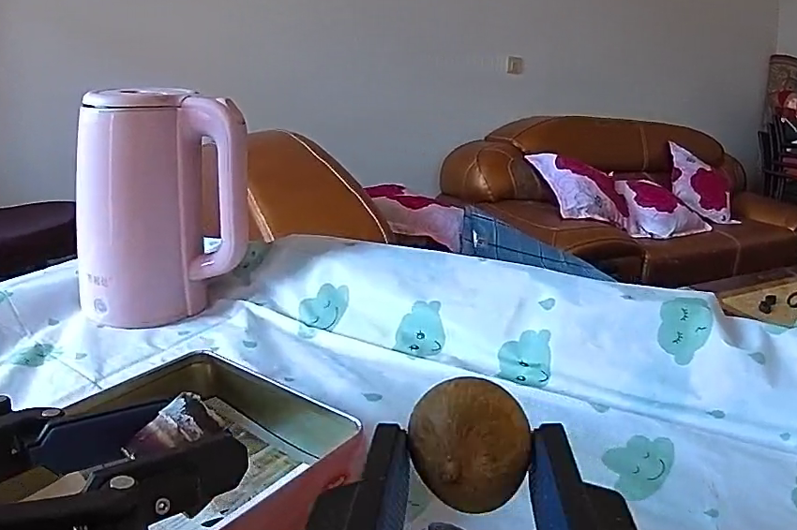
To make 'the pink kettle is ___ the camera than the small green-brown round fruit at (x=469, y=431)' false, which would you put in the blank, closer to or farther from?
Closer to
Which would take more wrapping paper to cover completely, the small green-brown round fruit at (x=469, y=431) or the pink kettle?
The pink kettle
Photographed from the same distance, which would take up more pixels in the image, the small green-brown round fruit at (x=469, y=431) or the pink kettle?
The pink kettle
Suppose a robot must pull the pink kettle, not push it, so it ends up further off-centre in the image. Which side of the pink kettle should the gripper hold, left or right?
Left
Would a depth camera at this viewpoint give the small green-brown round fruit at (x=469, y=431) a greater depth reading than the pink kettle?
No
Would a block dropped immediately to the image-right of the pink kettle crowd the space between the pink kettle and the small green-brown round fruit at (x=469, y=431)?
Yes
